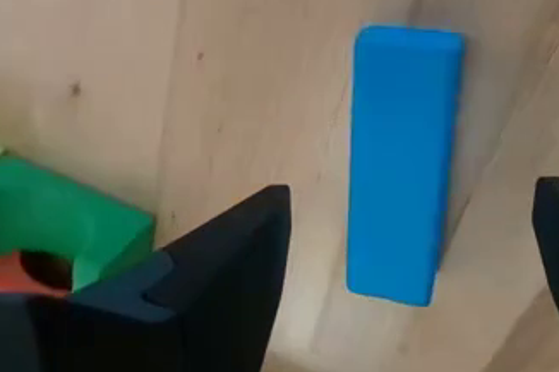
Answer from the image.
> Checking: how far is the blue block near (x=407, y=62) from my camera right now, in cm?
12.9 centimeters
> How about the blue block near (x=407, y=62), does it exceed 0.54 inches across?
yes
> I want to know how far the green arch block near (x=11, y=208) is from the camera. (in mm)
189 millimeters
